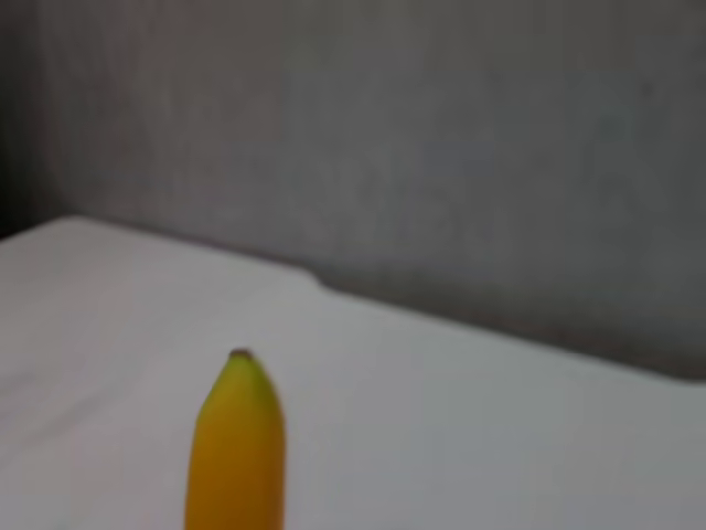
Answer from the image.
Could you estimate how far pixel 9,325 is from the camera?
[a] 973 mm [b] 648 mm [c] 432 mm

[b] 648 mm

From where the camera stands, is pixel 267,117 or pixel 24,479 closer?
[a] pixel 267,117 [b] pixel 24,479

[b] pixel 24,479

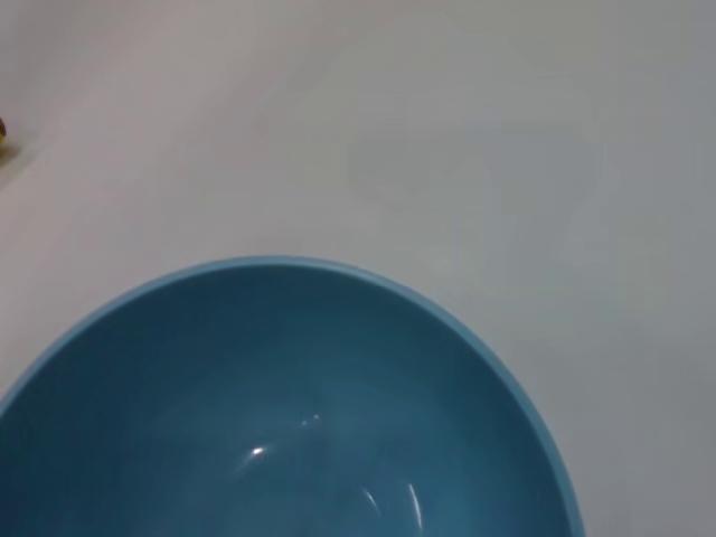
Could you estimate how far pixel 384,53 is from the camera?
[a] 363 mm [b] 166 mm [c] 76 mm [d] 35 mm

[a] 363 mm

From where the camera stands, is pixel 102,242 or pixel 649,269 closer?
[a] pixel 649,269 [b] pixel 102,242

[a] pixel 649,269

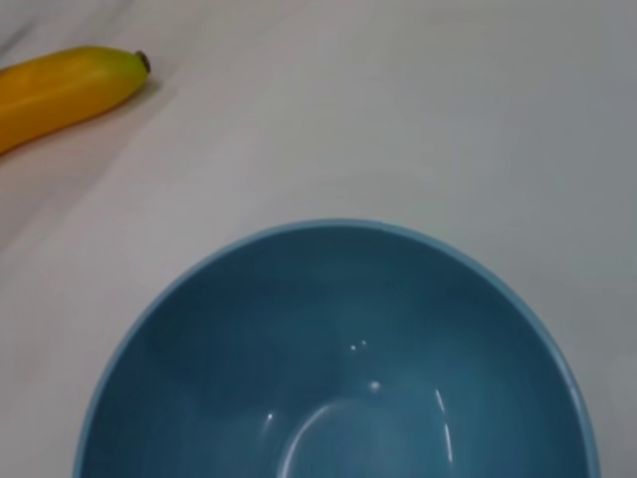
Could you estimate how far pixel 442,72 is from the camera?
[a] 521 mm [b] 864 mm [c] 314 mm [d] 1433 mm

[c] 314 mm

From where the camera stands, is pixel 400,53 or pixel 611,355 closer?
[a] pixel 400,53 [b] pixel 611,355

[b] pixel 611,355

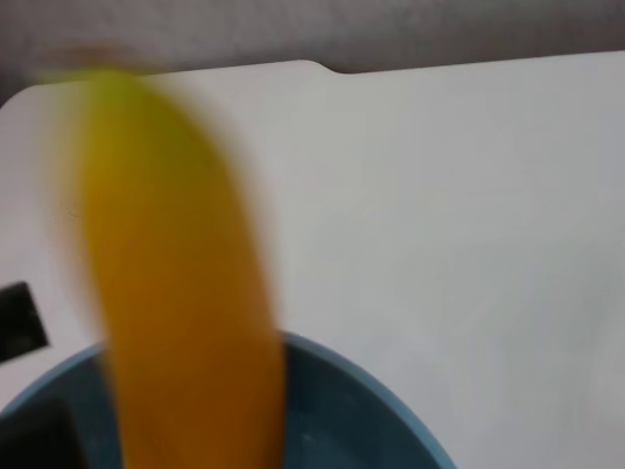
Could you estimate how far pixel 32,142 is from the camera?
[a] 136 mm [b] 418 mm [c] 238 mm [d] 734 mm

[d] 734 mm

From where the camera stands, is pixel 283,225 or pixel 224,138 closer?
[a] pixel 283,225 [b] pixel 224,138

[a] pixel 283,225

